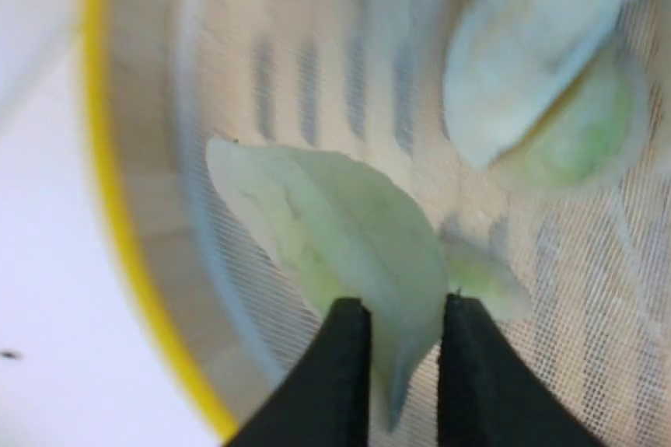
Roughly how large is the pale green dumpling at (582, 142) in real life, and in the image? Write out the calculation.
True size ≈ 4.0 cm
Edges: (539, 189), (644, 78)
Size in the image = √((644 - 539)² + (189 - 78)²) = 153 px
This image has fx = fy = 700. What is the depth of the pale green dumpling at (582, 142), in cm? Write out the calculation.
Distance = focal length · true size / size in the image = 700 · 4.0 / 153 = 18.3 cm
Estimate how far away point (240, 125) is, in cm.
20.6
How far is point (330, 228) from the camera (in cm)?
12.4
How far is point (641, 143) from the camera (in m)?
0.189
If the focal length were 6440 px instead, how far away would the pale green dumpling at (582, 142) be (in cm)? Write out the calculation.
Distance = focal length · true size / size in the image = 6440 · 4.0 / 153 = 168.4 cm
